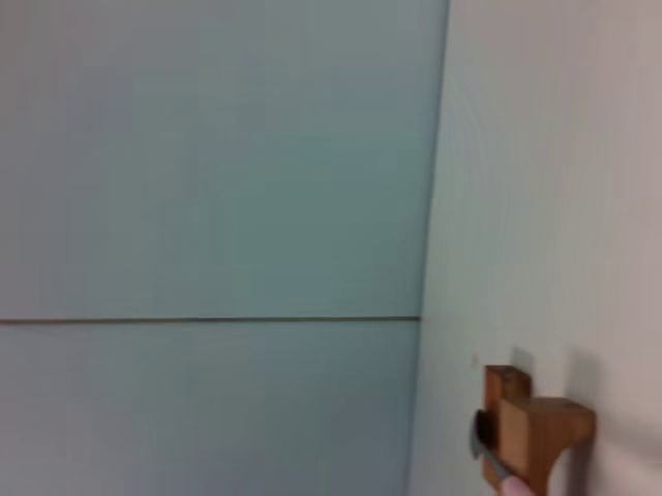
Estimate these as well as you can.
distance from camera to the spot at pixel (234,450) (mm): 554
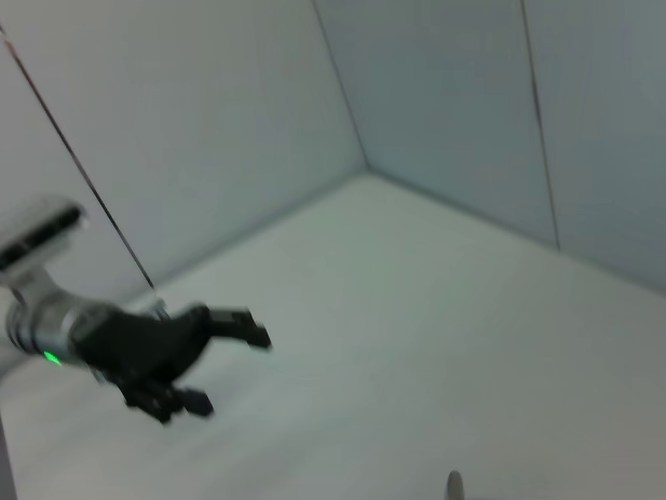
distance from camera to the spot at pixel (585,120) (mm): 577
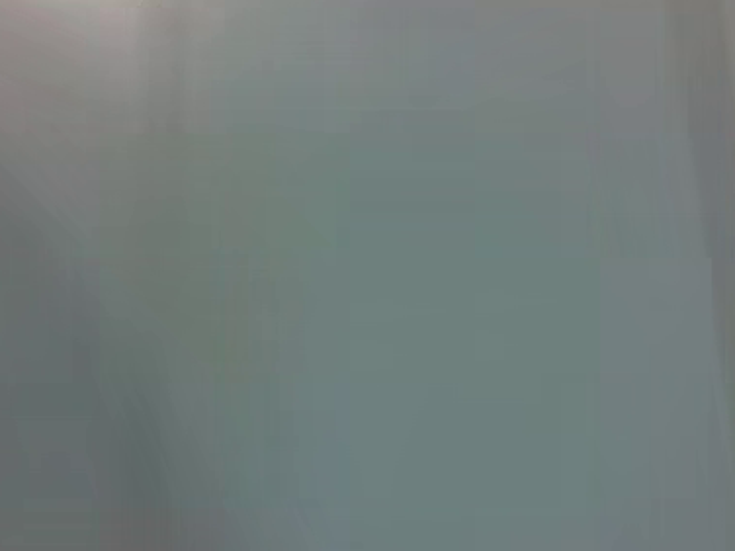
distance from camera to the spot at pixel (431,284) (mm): 628
